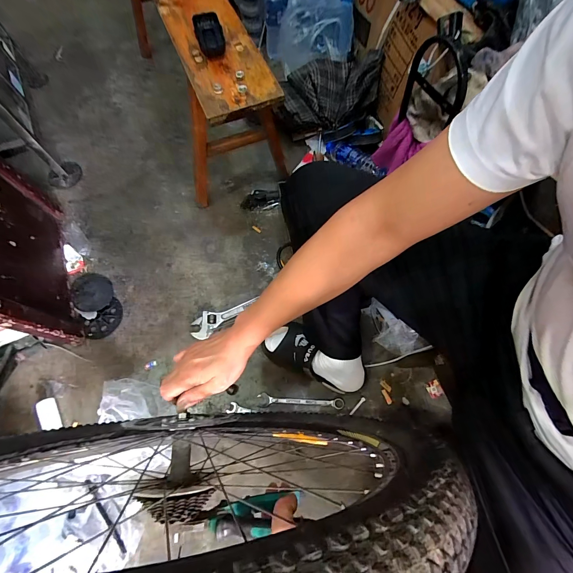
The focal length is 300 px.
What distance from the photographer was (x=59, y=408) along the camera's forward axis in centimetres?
72.0

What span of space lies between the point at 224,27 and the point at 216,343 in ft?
1.98

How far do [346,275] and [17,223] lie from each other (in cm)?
80.8

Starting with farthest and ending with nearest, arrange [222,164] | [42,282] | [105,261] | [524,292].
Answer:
[222,164] > [105,261] > [42,282] > [524,292]

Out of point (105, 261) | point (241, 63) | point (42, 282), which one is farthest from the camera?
point (105, 261)

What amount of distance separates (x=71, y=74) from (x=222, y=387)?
1300 millimetres

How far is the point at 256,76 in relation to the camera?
0.58 meters

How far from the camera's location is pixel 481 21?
2.191ft

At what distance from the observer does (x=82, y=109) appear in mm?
1031

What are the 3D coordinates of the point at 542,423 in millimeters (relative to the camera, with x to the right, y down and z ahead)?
(274, 147, 316)

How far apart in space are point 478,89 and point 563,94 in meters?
0.50

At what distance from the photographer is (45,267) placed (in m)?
0.76

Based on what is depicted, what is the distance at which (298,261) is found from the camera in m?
0.37

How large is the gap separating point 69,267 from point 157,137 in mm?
526

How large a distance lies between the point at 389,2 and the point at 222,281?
0.91 m

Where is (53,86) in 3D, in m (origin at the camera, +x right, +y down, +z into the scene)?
(-0.800, -0.689, 1.014)

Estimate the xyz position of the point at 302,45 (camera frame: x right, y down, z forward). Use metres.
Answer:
(0.058, -0.850, 1.041)

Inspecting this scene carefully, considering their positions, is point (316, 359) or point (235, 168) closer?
point (316, 359)

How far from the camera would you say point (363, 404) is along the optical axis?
73.5 cm

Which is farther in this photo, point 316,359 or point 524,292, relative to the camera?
point 316,359

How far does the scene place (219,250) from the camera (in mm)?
877

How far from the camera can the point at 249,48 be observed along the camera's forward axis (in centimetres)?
60.1
